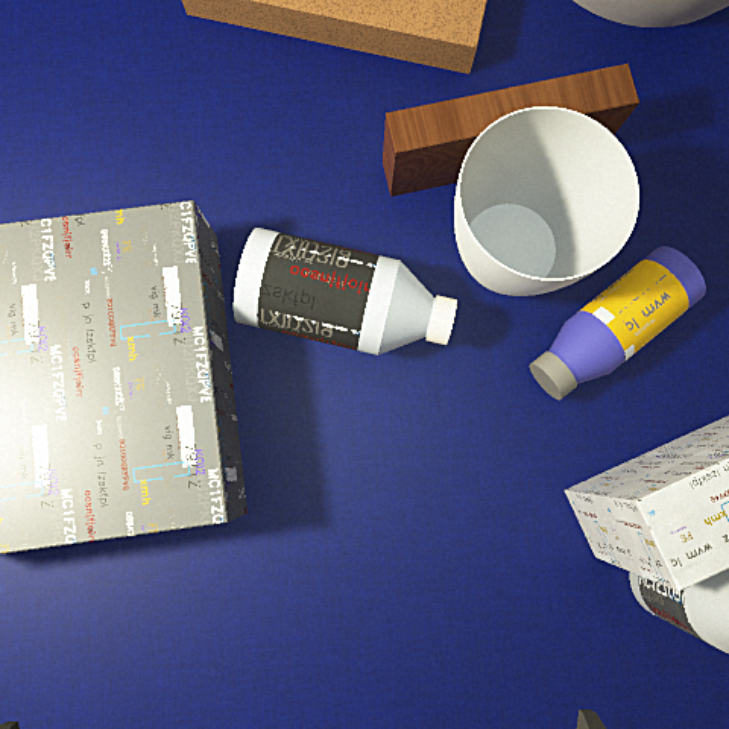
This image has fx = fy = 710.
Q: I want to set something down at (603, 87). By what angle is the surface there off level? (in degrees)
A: 0
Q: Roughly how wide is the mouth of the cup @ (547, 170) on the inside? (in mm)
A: 97
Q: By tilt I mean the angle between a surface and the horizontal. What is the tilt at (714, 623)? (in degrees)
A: 64
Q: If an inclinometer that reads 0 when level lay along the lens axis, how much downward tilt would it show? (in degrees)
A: 82
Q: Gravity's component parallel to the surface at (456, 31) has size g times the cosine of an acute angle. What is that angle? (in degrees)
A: 90
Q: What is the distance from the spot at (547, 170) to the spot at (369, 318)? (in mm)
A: 152
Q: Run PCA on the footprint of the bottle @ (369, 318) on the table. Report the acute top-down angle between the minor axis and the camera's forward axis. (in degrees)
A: 13
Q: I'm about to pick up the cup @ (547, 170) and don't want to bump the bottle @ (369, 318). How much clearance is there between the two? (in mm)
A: 19
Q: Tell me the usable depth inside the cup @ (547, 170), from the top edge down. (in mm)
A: 103
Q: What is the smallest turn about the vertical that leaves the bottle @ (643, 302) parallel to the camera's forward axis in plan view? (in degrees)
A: 50
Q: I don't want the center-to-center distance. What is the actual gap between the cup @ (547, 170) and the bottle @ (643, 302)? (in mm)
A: 24
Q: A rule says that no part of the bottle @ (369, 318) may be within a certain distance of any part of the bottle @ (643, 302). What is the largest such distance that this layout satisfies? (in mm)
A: 57
